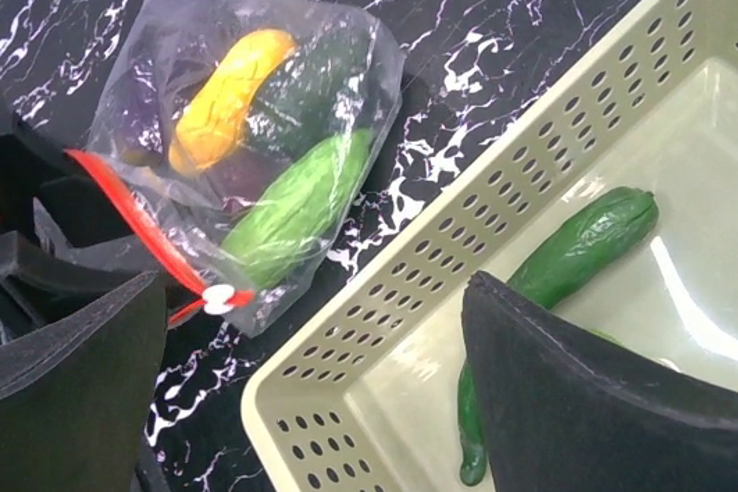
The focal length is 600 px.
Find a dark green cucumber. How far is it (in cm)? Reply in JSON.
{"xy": [309, 93], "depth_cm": 37.1}
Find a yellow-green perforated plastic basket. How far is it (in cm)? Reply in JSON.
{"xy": [726, 109], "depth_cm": 28.6}
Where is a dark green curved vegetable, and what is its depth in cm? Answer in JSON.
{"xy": [608, 227], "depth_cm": 27.3}
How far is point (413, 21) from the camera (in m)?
0.395
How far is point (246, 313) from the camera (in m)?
0.372
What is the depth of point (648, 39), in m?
0.253
